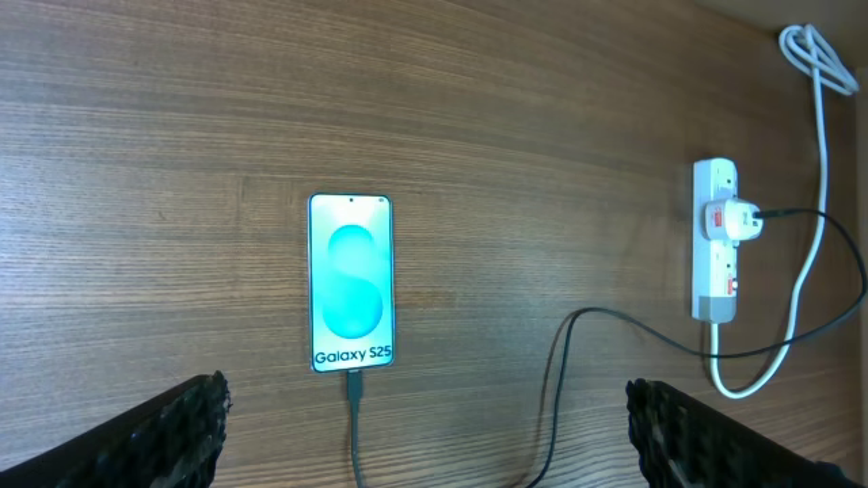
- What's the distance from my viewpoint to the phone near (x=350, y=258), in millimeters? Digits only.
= 367
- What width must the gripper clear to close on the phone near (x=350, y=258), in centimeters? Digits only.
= 6.9
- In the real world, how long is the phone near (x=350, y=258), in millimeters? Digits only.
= 143
